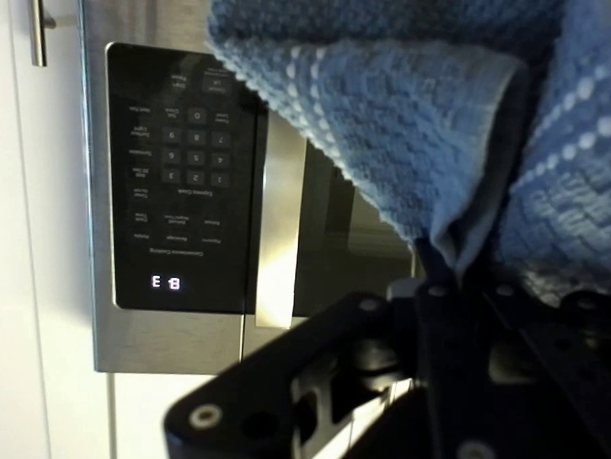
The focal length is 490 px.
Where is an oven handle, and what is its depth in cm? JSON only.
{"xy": [285, 141], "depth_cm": 45.4}
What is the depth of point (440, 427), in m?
0.074
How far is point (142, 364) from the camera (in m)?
0.540
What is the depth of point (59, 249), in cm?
54.1
